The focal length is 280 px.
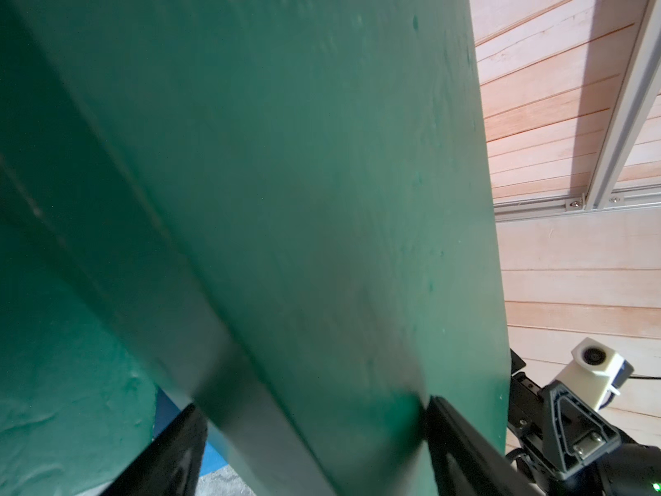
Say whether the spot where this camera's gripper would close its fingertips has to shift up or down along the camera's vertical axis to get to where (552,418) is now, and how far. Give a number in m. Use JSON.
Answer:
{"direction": "down", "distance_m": 0.099}

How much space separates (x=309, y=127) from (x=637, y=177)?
30.93 inches

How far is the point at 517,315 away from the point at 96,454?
796mm

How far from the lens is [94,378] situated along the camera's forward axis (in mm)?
113

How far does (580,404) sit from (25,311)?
41.3cm

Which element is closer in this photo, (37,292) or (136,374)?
(37,292)

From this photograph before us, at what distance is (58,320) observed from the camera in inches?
4.10

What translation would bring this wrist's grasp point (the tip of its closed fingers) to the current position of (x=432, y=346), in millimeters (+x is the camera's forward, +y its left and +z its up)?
(16, -44, 16)

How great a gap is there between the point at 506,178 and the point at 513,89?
26.2cm

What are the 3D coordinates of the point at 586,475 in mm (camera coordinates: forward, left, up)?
(317, -283, -236)

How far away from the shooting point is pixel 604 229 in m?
0.623

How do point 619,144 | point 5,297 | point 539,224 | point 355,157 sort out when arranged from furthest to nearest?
point 539,224 → point 619,144 → point 5,297 → point 355,157

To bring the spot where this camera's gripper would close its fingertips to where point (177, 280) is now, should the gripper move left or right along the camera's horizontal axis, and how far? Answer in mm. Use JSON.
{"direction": "left", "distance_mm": 22}

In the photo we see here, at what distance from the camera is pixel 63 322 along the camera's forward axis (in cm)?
10.5

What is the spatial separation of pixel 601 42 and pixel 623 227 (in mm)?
446

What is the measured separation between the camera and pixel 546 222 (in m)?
0.682

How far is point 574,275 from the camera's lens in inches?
25.21

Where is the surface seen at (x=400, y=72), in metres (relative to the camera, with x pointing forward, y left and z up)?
(0.089, -0.022, 0.051)

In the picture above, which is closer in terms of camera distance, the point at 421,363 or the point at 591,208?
the point at 421,363

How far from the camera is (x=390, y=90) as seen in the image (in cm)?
8.2

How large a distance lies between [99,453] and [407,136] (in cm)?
17.2

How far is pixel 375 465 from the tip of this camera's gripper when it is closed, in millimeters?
24

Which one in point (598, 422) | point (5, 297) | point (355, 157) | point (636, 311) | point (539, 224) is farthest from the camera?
point (539, 224)

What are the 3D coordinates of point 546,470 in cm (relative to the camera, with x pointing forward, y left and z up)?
(30.1, -22.8, -22.0)

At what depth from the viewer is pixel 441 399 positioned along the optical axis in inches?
3.64

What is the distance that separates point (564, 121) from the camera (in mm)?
450

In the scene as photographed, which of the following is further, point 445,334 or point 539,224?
point 539,224
